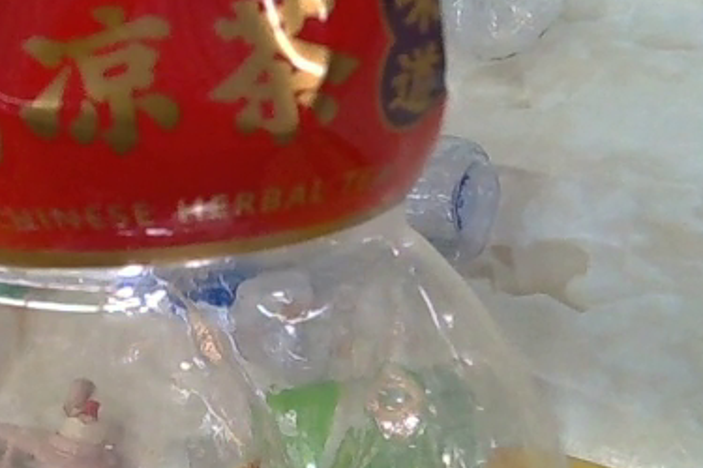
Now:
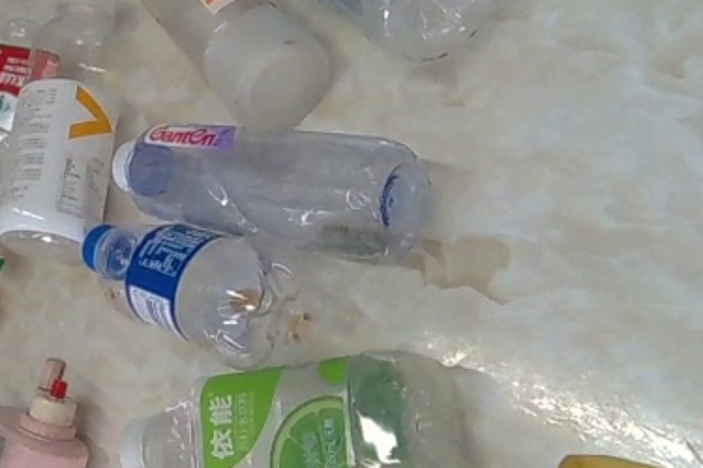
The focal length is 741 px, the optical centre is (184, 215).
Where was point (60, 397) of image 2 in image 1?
[92, 416]
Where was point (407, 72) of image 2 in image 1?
[468, 74]
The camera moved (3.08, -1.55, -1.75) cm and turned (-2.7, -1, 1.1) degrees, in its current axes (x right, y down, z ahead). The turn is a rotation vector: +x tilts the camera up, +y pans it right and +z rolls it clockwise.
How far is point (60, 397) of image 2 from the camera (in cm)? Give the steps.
In image 1: (92, 416)
Lens distortion: small
Corrected for the turn = (92, 416) rotated by (2.7, 1, -1.1) degrees = (110, 380)
Disparity in x = 110 - 60 = 50 px
Pixels from centre = 110 - 184 = -74 px
Depth = (focal length * move right - pixels from centre * move ahead) / disparity = (741 * 3.08 - (-74) * (-1.75)) / 50 = (2282.28 - 129.5) / 50 = 2152.78 / 50 = 43.1 cm
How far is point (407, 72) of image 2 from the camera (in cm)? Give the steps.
In image 1: (468, 74)
Lens distortion: small
Corrected for the turn = (468, 74) rotated by (2.7, 1, -1.1) degrees = (483, 31)
Disparity in x = 483 - 407 = 76 px
Pixels from centre = 483 - 184 = 299 px
Depth = (focal length * move right - pixels from centre * move ahead) / disparity = (741 * 3.08 - 299 * (-1.75)) / 76 = (2282.28 - (-523.25)) / 76 = 2805.53 / 76 = 36.9 cm
